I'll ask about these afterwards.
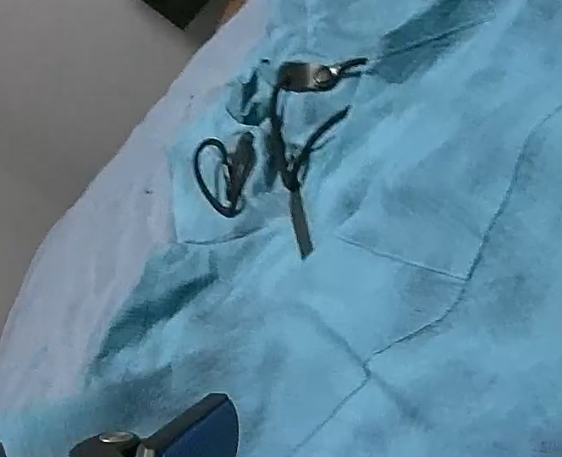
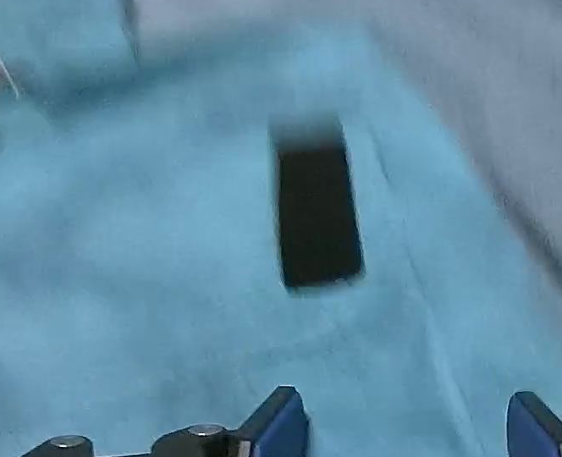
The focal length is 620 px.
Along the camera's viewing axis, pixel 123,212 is 0.25 meters out.
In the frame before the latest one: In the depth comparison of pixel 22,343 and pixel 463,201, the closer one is pixel 463,201.
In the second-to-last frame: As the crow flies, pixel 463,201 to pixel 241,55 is 0.56 meters.
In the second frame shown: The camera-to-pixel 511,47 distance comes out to 0.26 meters.
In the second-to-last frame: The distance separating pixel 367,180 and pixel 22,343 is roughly 0.82 meters.
